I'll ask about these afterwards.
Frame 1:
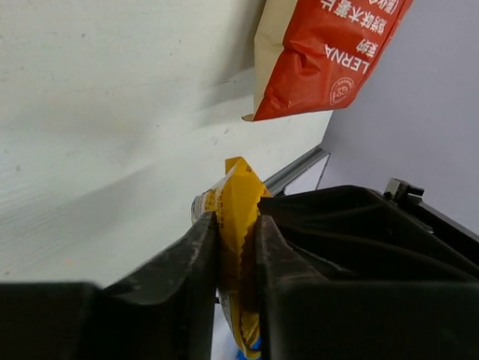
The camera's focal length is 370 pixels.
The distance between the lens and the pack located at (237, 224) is 123 mm.
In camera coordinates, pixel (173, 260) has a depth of 95 mm.
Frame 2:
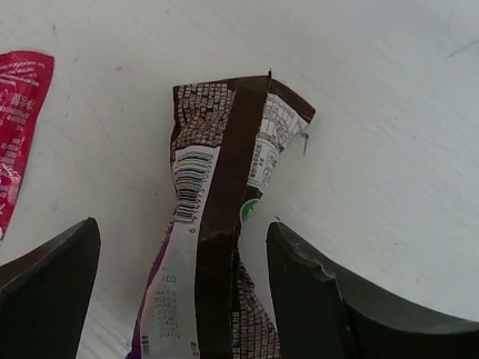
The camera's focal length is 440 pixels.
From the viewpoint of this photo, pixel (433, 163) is 193 mm away.
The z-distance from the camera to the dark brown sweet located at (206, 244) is 145 mm.
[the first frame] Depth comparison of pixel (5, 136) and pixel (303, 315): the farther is pixel (5, 136).
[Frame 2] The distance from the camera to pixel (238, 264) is 150 mm.
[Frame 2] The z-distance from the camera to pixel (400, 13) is 201 mm.
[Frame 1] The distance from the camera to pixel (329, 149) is 718 mm.
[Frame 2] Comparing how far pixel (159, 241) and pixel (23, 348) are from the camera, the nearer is pixel (23, 348).
